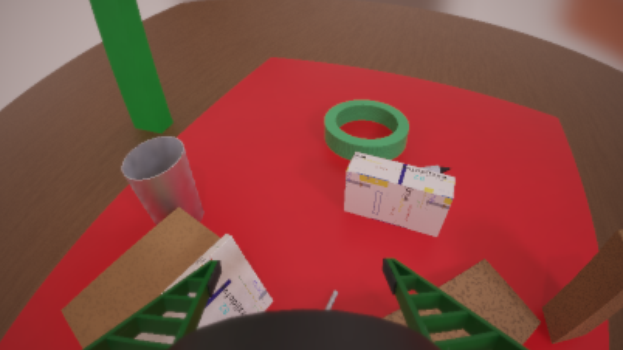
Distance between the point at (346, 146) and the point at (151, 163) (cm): 21
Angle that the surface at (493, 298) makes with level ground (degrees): 15
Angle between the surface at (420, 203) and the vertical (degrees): 0
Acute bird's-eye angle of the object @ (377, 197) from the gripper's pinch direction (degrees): 24
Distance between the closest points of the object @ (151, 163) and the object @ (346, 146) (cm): 16
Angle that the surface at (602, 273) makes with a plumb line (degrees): 0
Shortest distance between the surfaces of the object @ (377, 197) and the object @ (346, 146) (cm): 5
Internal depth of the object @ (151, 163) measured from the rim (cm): 8
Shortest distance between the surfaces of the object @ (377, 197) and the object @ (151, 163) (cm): 14
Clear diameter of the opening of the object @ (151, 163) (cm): 6
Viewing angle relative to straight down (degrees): 47
